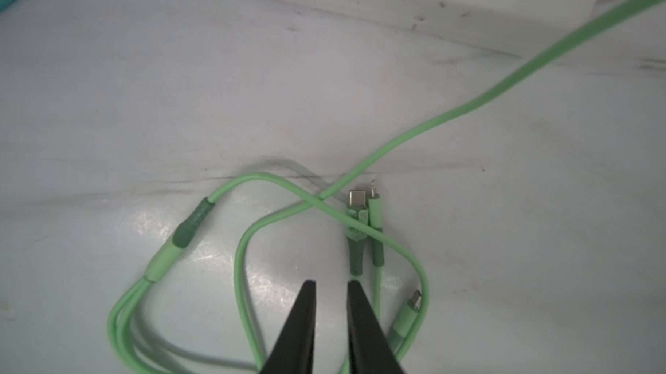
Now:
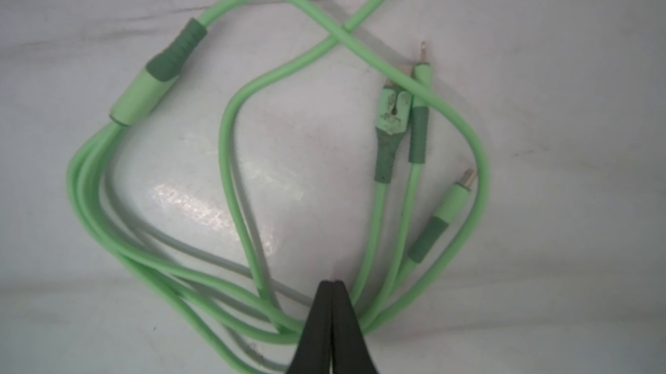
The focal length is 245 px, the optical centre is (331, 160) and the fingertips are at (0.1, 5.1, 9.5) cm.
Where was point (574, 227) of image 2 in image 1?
[497, 345]
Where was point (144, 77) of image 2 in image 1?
[169, 246]
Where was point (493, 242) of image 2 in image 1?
[438, 357]
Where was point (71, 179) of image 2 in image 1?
[112, 328]
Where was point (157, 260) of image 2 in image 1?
out of view
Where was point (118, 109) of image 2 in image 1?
[149, 272]
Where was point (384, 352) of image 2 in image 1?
out of view
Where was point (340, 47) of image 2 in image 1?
[315, 208]
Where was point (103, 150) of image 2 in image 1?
[137, 302]
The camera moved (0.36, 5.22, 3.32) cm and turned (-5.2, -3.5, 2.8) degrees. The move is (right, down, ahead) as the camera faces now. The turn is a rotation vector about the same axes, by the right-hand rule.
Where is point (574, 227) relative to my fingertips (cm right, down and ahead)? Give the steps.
Match in image 1: (497, 345)
Lens distortion: small, but non-square pixels can throw off triangulation
Depth ≈ 9.6 cm
Right of the camera = (x - centre x) · depth / focal length = (574 - 331) · 9.6 / 245 = 9.5 cm
Down from the camera = (y - centre y) · depth / focal length = (227 - 160) · 9.6 / 245 = 2.6 cm
Offset = (right, down, depth) - fingertips = (9.5, 2.6, 9.6) - (0.1, 5.1, 9.5) = (9.4, -2.5, 0.1) cm
Between the fingers? no
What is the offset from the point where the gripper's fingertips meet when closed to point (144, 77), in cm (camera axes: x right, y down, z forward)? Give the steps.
Match in image 1: (169, 246)
Lens distortion: small, but non-square pixels can throw off triangulation
Depth ≈ 8.0 cm
Right of the camera ≈ -6.1 cm
Down from the camera ≈ -2.5 cm
Offset = (right, down, depth) - fingertips = (-6.1, -2.5, 8.0) - (0.1, 5.1, 9.5) = (-6.2, -7.6, -1.5) cm
Between the fingers? no
